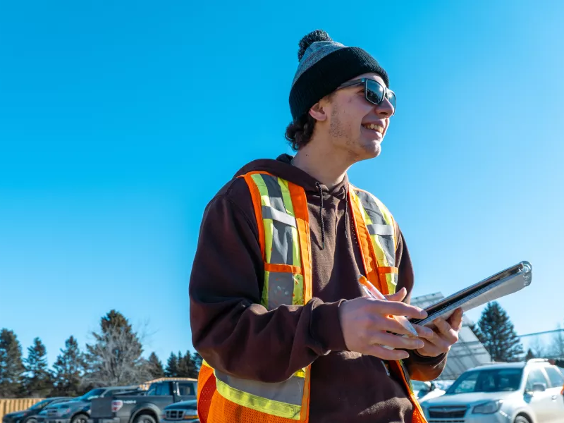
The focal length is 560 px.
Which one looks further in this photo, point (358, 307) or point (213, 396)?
point (213, 396)

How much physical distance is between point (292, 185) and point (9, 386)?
8690 cm

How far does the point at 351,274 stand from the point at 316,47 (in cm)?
105

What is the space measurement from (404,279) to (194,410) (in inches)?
503

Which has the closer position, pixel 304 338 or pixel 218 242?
pixel 304 338

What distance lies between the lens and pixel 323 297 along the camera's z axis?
1874mm

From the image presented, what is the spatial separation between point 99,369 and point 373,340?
61.4 m

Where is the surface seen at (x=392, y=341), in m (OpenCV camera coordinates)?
(0.26, 0.31, 1.36)

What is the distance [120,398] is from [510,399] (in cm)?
1050

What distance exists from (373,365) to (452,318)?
312mm

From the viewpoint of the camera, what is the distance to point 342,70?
7.50 ft

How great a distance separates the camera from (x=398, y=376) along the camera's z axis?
194 centimetres

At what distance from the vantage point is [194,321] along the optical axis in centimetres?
160

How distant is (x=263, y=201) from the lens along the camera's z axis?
1.86 meters

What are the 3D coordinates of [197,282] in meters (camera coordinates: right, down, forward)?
(-0.25, 0.21, 1.66)

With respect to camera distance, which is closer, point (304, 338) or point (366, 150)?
point (304, 338)

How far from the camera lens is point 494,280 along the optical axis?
140 centimetres

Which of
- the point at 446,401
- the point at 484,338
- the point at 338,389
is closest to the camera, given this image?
the point at 338,389

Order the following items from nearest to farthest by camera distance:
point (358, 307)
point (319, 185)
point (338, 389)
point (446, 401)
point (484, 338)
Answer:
point (358, 307)
point (338, 389)
point (319, 185)
point (446, 401)
point (484, 338)

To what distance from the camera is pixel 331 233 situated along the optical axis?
81.5 inches

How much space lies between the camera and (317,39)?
8.62 ft

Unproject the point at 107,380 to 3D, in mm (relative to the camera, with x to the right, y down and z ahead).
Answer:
(-17191, 16641, 54329)

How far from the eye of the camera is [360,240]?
2.14 m
